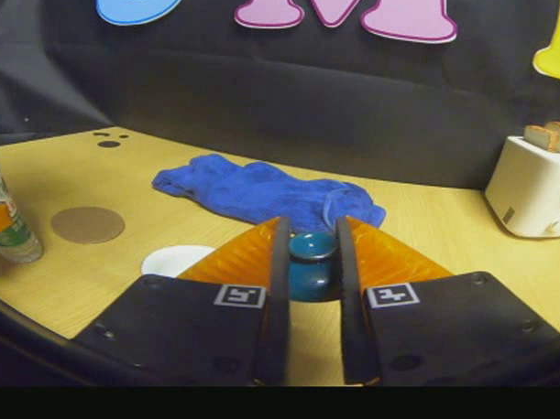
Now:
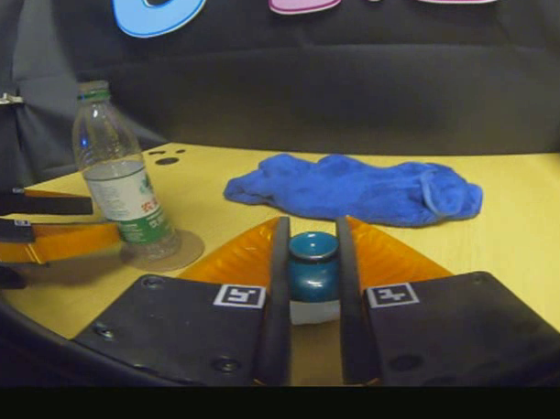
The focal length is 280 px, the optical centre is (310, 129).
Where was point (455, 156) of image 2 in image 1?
[372, 179]
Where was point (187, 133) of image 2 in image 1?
[133, 120]
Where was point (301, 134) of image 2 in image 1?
[236, 138]
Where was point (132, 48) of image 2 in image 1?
[102, 33]
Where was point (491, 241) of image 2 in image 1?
hidden
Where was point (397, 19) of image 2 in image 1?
[346, 47]
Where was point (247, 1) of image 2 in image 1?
[216, 7]
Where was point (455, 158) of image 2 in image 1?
[370, 181]
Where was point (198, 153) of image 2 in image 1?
[139, 141]
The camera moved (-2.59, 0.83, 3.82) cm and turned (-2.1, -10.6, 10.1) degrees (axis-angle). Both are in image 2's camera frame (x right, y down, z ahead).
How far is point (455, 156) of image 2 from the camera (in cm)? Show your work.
Same point in image 1: (372, 179)
Lens distortion: too large to triangulate
Depth by eye ≈ 44.4 cm
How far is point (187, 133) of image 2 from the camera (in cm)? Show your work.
Same point in image 1: (133, 120)
Lens distortion: too large to triangulate
Depth by eye ≈ 61.9 cm
